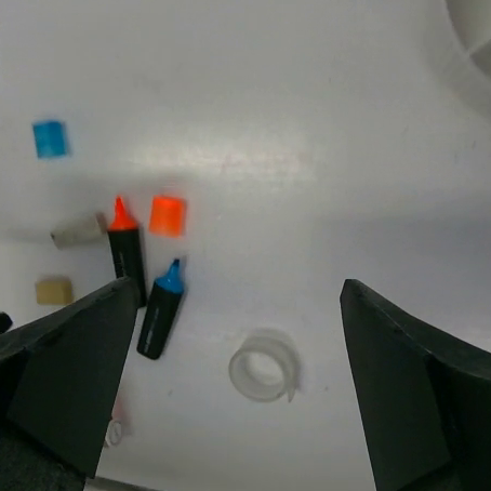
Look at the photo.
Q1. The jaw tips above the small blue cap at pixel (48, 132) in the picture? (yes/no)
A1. No.

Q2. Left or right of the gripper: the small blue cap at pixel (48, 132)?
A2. left

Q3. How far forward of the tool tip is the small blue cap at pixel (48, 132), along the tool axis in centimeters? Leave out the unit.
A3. 22.5

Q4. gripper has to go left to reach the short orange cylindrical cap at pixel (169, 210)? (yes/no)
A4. Yes.

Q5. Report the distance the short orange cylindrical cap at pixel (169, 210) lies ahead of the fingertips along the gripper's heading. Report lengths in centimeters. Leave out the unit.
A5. 16.0

